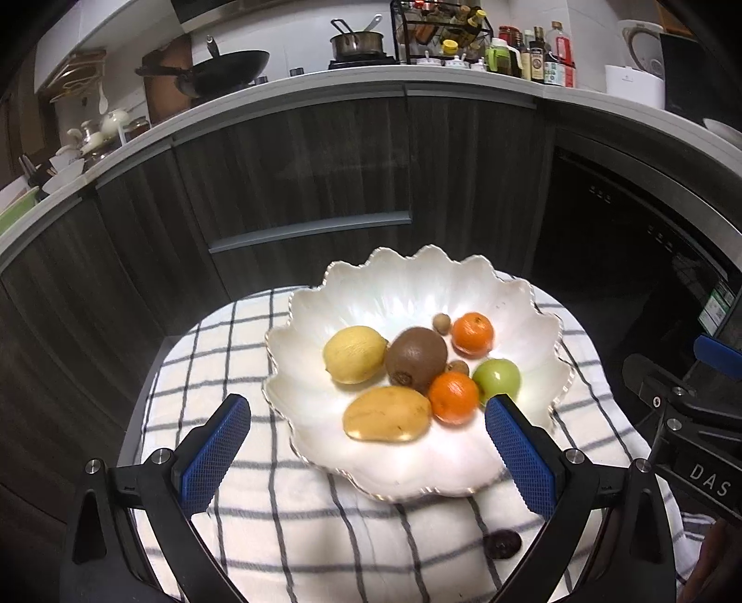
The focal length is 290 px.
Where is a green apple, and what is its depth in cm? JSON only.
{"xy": [498, 375], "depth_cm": 22.8}
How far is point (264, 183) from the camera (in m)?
0.634
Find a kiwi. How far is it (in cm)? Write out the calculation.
Pixel: (416, 356)
Opposite edges: (388, 349), (445, 367)
Span in the image = √((445 − 388)² + (367 − 349)²) = 60 px
Real span ≈ 5.7 cm
Depth = focal length × real span ÷ span in the image = 290 × 5.7 ÷ 60 = 27.6 cm
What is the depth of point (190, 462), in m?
0.062
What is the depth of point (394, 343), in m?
0.264
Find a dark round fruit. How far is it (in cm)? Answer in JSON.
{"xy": [503, 543], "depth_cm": 14.5}
